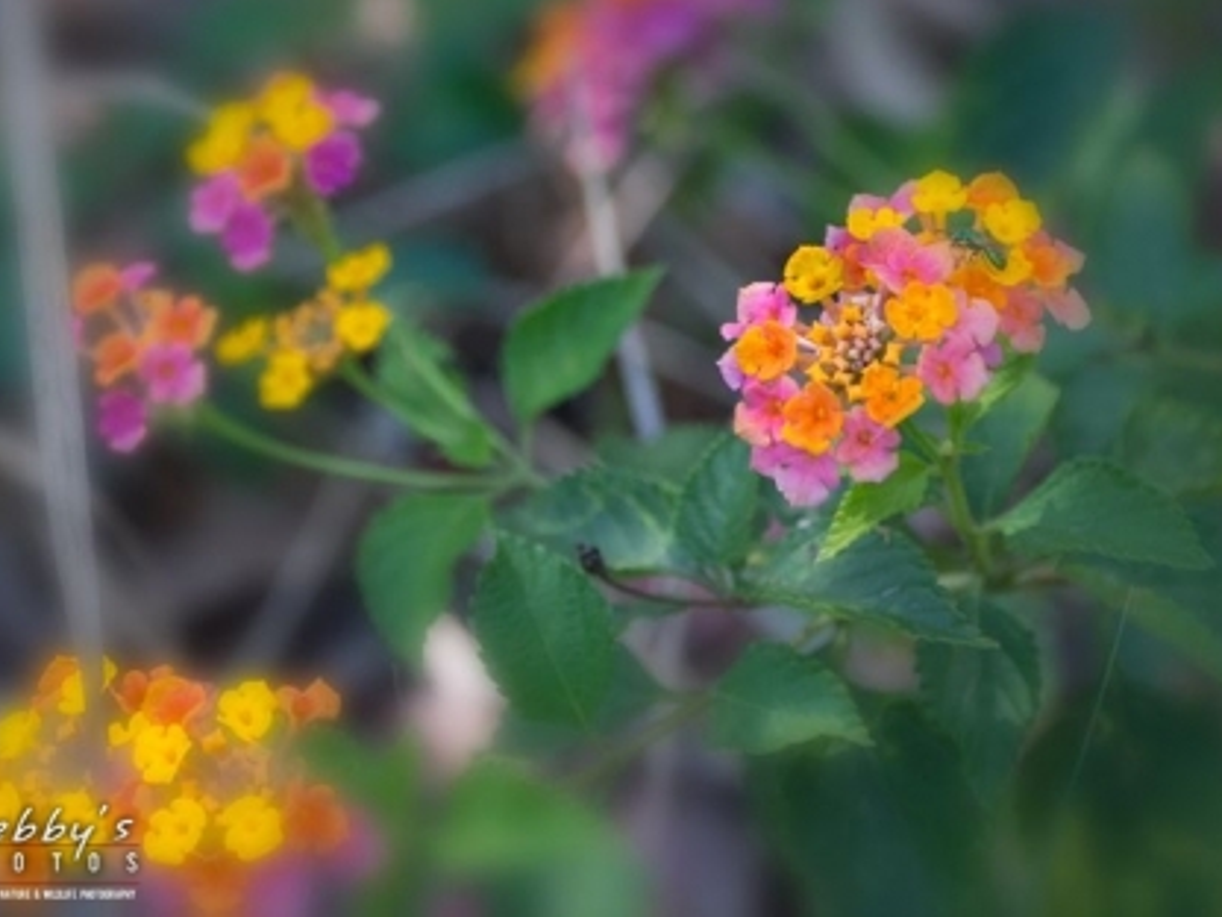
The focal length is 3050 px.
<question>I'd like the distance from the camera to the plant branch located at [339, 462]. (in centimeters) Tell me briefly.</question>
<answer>About 33 centimeters from the camera.</answer>
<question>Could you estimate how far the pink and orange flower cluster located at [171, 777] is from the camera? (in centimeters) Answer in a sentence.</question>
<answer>It's roughly 28 centimeters from the lens.</answer>
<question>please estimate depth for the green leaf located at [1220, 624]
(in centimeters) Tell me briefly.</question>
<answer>Roughly 31 centimeters.</answer>
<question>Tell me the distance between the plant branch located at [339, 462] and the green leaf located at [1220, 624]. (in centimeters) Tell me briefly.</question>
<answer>About 9 centimeters apart.</answer>
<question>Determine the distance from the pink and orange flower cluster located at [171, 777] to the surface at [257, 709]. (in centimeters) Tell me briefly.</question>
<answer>1 centimeter</answer>
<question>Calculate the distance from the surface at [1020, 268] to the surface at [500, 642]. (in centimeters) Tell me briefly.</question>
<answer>Straight line: 6 centimeters.</answer>
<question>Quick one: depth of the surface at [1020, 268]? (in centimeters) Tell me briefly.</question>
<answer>Around 27 centimeters.</answer>
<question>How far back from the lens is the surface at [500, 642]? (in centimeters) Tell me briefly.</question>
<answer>Maybe 28 centimeters.</answer>
